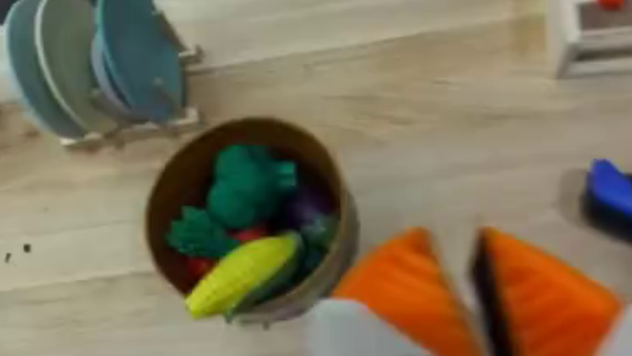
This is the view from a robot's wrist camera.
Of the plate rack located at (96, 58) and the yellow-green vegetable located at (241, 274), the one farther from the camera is the plate rack.
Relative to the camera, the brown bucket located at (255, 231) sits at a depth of 0.432 meters.
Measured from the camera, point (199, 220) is 0.415 meters away.
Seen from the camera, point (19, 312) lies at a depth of 0.510 meters.
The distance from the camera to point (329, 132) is 0.526 meters.
